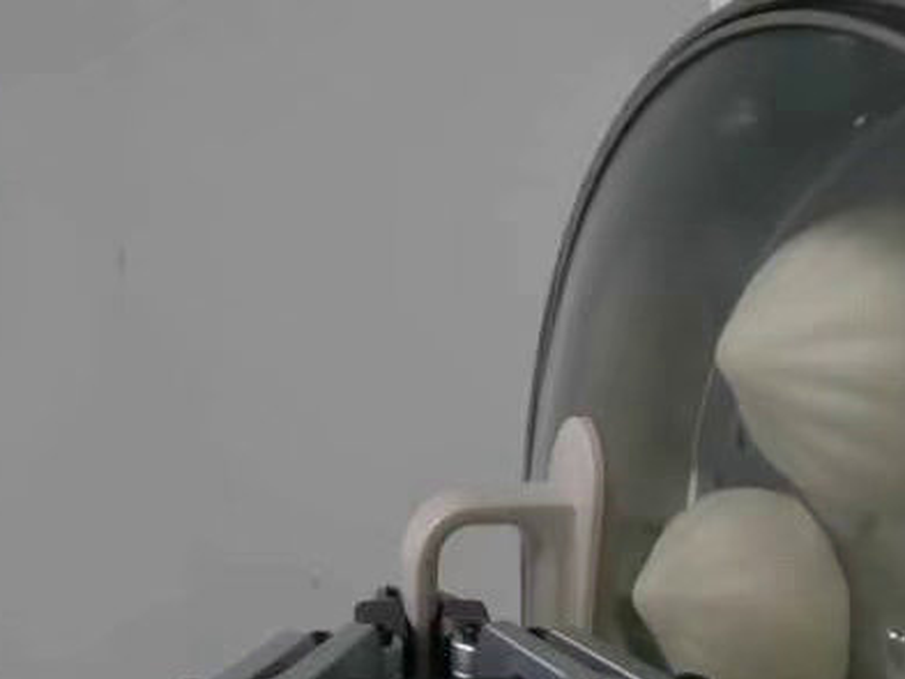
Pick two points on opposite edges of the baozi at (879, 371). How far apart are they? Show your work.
Real span ≈ 7.1 cm
Endpoints: (879, 208), (879, 509)
Span in pixels = 509 − 208 = 301 px
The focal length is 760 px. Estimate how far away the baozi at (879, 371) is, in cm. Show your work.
Depth = focal length × real span ÷ span in pixels = 760 × 7.1 ÷ 301 = 17.9 cm
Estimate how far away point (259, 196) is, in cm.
52.6
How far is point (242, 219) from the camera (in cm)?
52.7
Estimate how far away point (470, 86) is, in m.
0.53
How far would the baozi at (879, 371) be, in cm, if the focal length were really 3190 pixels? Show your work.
Depth = focal length × real span ÷ span in pixels = 3190 × 7.1 ÷ 301 = 75.2 cm
